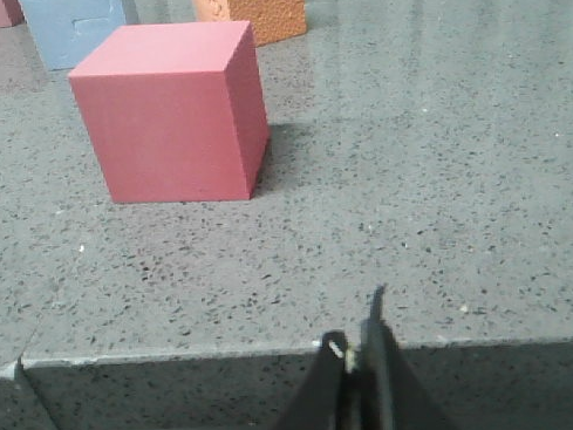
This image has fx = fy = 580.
Question: what is distance of the red foam cube to the camera
In centimetres, please.
Answer: 23.0

Question: Quick check: width of the red foam cube, in centimetres?
Answer: 8.3

